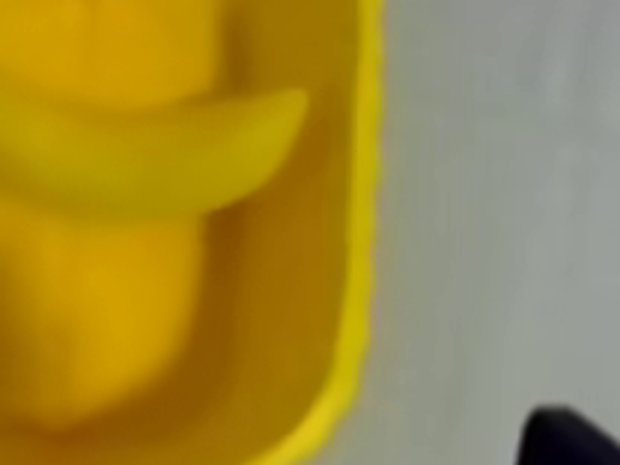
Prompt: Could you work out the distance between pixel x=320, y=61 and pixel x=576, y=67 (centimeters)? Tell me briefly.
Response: 15.5 centimeters

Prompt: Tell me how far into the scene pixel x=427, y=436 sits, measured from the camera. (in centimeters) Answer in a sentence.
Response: That's 44.0 centimeters.

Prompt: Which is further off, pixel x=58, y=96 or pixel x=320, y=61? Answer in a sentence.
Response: That would be pixel x=58, y=96.

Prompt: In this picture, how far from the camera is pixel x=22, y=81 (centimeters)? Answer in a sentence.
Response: That's 43.7 centimeters.

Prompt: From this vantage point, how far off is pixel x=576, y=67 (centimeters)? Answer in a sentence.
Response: That's 47.5 centimeters.

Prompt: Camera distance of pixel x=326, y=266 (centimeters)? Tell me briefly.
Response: Around 33.9 centimeters.

